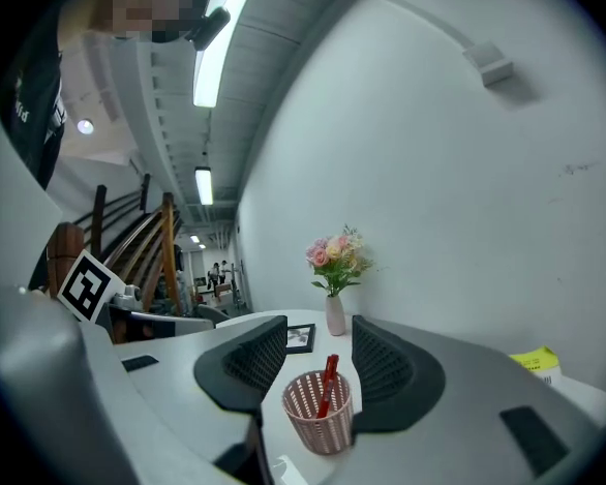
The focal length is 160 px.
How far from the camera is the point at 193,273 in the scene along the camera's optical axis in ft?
12.366

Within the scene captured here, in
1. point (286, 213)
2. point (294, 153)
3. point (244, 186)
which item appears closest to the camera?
point (294, 153)

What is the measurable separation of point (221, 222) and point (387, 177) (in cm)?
414.6

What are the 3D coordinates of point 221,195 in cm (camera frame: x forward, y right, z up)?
(311.2, -174.6, 98.4)

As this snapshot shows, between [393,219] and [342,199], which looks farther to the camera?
[342,199]

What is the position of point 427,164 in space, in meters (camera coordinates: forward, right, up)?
(0.288, 0.297, 0.188)

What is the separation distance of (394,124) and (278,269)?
1.155m

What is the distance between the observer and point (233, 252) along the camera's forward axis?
3791 millimetres

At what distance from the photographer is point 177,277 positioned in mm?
2471

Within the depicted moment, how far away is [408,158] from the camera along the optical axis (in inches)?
12.84

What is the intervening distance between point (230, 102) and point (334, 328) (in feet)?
6.862

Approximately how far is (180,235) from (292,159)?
4.233 meters

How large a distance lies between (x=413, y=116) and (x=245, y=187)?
239.6 centimetres

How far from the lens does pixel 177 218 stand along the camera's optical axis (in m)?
3.078

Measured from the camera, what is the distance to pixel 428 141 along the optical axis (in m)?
0.272

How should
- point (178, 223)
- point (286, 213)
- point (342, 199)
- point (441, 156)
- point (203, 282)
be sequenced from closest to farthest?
point (441, 156)
point (342, 199)
point (286, 213)
point (178, 223)
point (203, 282)

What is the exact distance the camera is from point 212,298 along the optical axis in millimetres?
3921

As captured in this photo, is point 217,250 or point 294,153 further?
point 217,250

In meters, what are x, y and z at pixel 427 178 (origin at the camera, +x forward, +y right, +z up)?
(0.295, 0.297, 0.155)

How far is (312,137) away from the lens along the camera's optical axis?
687 millimetres

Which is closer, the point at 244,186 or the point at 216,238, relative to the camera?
the point at 244,186

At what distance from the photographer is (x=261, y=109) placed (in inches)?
55.34

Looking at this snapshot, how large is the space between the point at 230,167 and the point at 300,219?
221.4 centimetres
